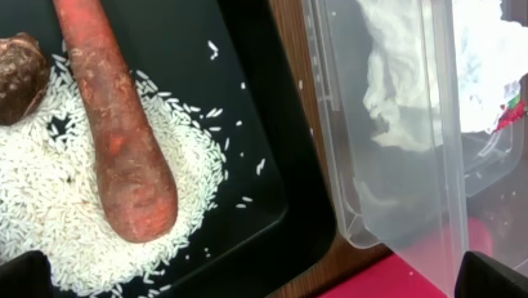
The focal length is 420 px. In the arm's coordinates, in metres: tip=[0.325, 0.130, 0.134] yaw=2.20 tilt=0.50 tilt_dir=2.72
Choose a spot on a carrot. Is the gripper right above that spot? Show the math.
Carrot: at (134, 177)
Spot straight below the gripper: (151, 149)
Gap right in the picture ≈ -0.009 m
Gap up in the picture ≈ -0.012 m
Picture right, in the arm's axes = (cos(yaw), sin(yaw)) = (cos(2.20), sin(2.20)) = (-0.589, 0.808)
Picture up, in the arm's axes = (-sin(yaw), cos(yaw)) = (-0.808, -0.589)
Move = gap right * picture right + gap up * picture up = -0.009 * (-0.589, 0.808) + (-0.012) * (-0.808, -0.589) = (0.015, 0.000) m
Goal = tip + move = (0.325, 0.130) + (0.015, 0.000) = (0.340, 0.130) m
Distance to move = sqrt(0.015^2 + 0.000^2) = 0.015 m
Lined up (within 0.02 m)? 0.015 < 0.02, so yes
